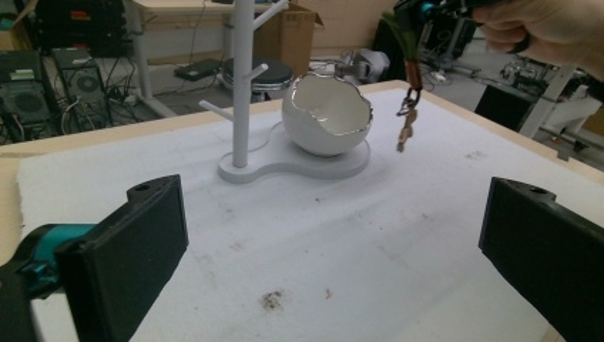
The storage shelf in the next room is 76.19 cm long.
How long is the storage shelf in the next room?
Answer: The storage shelf in the next room is 76.19 cm long.
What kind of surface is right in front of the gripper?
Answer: A white, slightly stained tabletop
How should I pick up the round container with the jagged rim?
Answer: Gently, supporting its rounded sides
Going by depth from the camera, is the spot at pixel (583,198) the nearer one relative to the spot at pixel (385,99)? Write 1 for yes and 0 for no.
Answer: 1
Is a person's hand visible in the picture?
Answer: Yes, at the upper right
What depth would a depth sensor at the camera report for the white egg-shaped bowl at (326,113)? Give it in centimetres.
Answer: 50.7 centimeters
